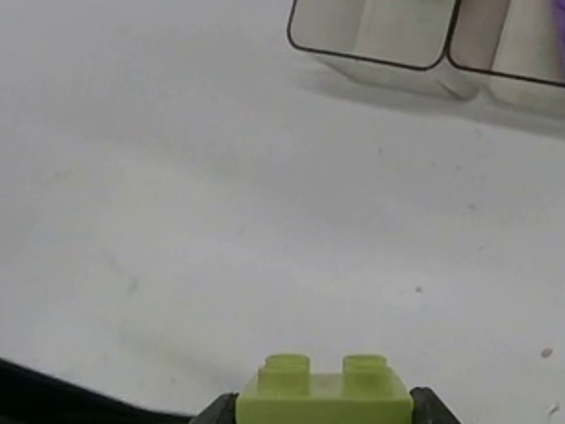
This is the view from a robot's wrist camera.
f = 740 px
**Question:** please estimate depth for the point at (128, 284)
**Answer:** It's roughly 18.0 inches from the lens.

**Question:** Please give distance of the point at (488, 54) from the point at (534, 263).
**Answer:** About 4.1 inches apart.

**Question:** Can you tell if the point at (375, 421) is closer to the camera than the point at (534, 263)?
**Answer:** Yes.

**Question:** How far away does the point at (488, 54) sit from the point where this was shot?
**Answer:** Roughly 14.1 inches.

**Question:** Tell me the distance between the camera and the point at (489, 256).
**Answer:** Estimated at 13.6 inches.

